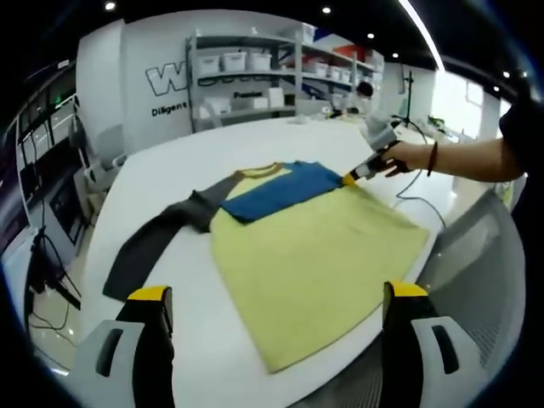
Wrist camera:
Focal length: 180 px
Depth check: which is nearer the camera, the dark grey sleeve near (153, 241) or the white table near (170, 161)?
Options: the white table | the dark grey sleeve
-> the dark grey sleeve
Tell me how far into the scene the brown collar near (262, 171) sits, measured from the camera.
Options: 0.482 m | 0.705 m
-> 0.482 m
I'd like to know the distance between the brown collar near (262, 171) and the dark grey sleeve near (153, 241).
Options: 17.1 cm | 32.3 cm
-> 32.3 cm
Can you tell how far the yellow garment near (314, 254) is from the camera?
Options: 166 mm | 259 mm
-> 259 mm
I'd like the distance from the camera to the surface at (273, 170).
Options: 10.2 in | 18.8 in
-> 18.8 in
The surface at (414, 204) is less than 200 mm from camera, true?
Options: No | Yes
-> No
